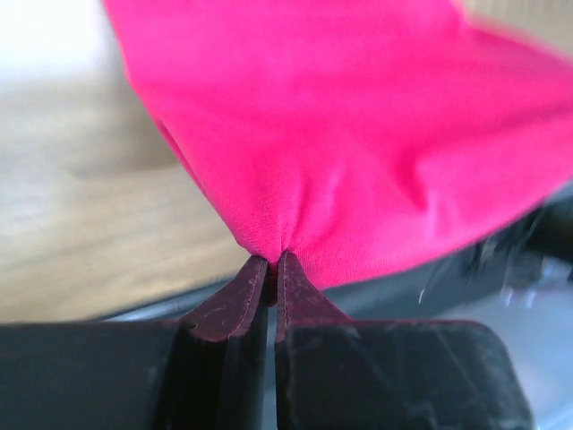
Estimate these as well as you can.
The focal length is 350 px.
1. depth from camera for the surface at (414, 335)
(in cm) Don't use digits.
three centimetres
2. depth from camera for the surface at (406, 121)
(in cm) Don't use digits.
twenty-six centimetres
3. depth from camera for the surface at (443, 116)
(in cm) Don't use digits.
twenty-six centimetres
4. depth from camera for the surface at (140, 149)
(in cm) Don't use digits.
twenty-four centimetres
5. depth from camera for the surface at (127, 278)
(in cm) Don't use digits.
twenty-seven centimetres
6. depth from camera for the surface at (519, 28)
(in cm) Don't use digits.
thirty-three centimetres
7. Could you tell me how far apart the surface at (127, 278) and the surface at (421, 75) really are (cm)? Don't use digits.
twenty-seven centimetres
